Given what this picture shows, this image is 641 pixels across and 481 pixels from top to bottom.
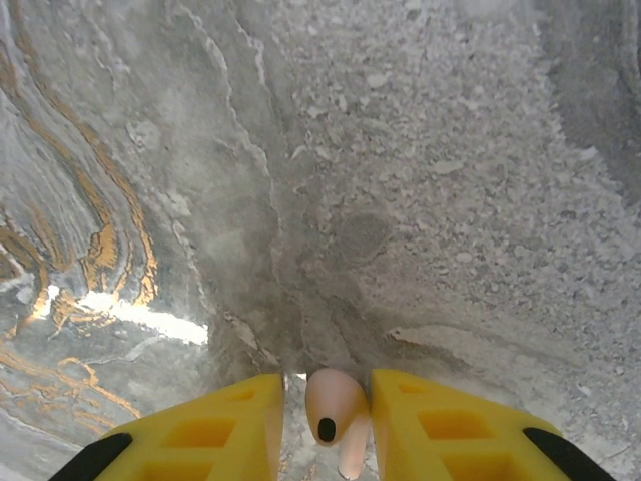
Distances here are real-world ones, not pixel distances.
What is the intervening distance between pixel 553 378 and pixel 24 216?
0.419 ft

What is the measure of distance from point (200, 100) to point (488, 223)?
6.5 centimetres

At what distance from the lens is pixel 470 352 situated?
0.093m

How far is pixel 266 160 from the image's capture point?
8.1 centimetres

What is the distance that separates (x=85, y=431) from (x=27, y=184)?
2.47 inches

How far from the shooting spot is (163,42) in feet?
0.247

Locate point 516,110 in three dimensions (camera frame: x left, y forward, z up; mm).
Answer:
(-39, 78, 26)

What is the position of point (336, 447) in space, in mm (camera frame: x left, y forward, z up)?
(-3, 100, -53)

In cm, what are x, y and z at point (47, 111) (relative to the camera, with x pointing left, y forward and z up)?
(5.6, 7.9, 2.6)

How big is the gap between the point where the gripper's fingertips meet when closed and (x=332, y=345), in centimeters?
1.1

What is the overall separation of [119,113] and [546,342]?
0.353 feet

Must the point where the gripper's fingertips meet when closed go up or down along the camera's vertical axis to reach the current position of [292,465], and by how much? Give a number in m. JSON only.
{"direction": "down", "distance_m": 0.023}

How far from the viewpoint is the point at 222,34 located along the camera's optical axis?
75mm

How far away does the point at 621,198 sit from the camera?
3.27 inches

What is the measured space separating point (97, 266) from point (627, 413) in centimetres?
13.3

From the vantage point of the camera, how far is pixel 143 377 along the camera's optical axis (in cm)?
9.5

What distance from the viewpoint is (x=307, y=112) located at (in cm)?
7.9

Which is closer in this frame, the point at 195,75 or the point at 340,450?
the point at 195,75

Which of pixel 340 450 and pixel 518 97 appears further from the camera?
pixel 340 450

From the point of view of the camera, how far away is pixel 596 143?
0.080 m

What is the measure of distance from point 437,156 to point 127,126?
0.209 feet

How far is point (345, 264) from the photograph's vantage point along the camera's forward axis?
8.7cm

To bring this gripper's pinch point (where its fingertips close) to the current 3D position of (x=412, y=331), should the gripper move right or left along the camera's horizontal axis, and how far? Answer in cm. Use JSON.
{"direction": "right", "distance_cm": 2.0}

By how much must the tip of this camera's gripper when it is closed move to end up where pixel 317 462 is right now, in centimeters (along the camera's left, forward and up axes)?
(0.2, 0.8, -2.2)
